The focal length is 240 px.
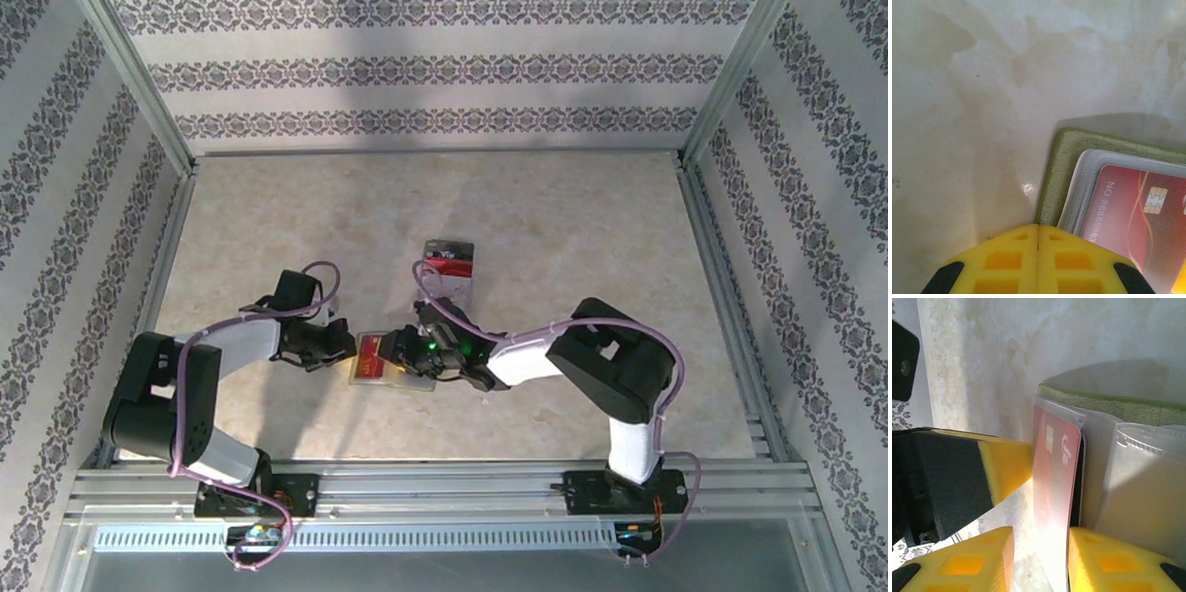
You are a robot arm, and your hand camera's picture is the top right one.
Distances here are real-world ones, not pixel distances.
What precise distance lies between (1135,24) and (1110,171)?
56 mm

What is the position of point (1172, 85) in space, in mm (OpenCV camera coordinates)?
(64, -29, 115)

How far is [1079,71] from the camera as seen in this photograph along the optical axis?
0.275ft

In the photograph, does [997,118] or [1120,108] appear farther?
[1120,108]

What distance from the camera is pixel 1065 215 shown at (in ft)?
0.306

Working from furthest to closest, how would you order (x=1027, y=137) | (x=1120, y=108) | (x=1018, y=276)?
1. (x=1120, y=108)
2. (x=1027, y=137)
3. (x=1018, y=276)

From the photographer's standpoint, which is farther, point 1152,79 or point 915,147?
point 1152,79

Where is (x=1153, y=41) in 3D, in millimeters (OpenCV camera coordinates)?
(47, -43, 99)

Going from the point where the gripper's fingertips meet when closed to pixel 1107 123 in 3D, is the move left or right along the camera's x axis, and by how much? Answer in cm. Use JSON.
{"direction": "right", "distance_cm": 2.8}

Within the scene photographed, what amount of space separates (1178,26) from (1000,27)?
0.084m

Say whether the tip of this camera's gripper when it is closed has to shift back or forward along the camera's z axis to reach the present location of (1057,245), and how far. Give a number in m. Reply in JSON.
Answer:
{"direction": "back", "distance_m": 0.019}

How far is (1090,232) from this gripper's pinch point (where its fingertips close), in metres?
0.021

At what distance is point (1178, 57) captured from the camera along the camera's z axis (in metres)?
0.111

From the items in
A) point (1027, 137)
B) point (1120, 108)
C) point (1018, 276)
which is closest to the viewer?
point (1018, 276)

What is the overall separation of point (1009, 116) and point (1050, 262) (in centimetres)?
4.4

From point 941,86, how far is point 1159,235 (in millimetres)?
102

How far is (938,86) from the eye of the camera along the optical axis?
0.201 ft

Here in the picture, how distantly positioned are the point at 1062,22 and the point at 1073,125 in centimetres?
3.4

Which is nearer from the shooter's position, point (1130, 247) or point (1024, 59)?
point (1024, 59)

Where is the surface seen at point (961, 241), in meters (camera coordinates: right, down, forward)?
(-0.026, 0.031, 0.078)

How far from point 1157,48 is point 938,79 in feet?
0.293

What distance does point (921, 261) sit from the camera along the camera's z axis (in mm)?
73

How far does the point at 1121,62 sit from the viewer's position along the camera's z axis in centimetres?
9.3

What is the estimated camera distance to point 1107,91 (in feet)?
0.306

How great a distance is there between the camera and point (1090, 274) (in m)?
0.060

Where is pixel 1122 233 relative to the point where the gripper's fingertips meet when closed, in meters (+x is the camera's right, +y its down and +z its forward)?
(0.035, 0.000, 0.005)

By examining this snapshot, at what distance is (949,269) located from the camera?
61mm
